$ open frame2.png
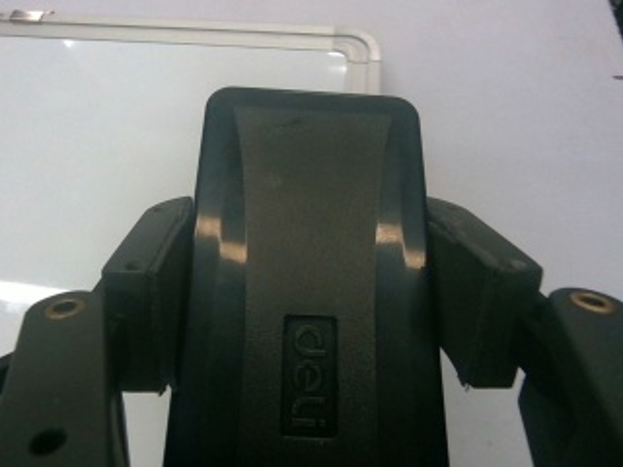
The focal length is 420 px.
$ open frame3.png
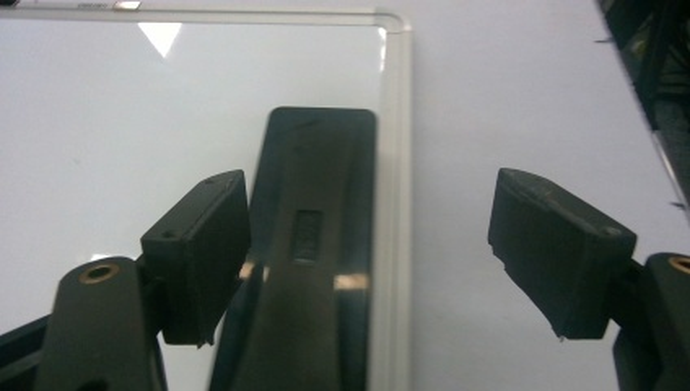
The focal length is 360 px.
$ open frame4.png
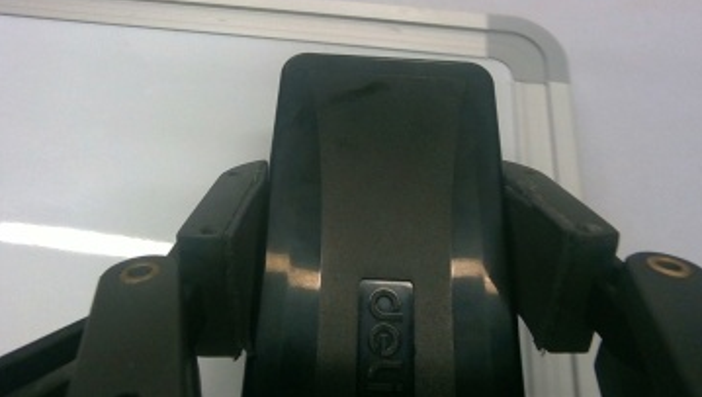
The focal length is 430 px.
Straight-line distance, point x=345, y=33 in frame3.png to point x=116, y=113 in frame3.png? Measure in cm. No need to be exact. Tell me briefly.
About 15 centimeters apart.
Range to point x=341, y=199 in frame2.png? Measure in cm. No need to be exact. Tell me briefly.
It's about 9 centimeters away.
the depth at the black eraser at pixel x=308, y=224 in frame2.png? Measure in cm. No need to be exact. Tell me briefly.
Maybe 8 centimeters.
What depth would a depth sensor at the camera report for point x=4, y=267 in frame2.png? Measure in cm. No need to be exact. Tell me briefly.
17 centimeters, roughly.
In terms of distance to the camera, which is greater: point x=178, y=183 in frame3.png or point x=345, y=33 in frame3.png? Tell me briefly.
Point x=345, y=33 in frame3.png is the more distant one.
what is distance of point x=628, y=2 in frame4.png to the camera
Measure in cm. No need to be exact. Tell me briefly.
It's roughly 16 centimeters from the lens.
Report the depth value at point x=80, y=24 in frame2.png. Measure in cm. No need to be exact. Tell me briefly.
23 centimeters or so.
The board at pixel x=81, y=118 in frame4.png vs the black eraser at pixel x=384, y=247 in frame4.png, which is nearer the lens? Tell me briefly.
The black eraser is closer to the camera.
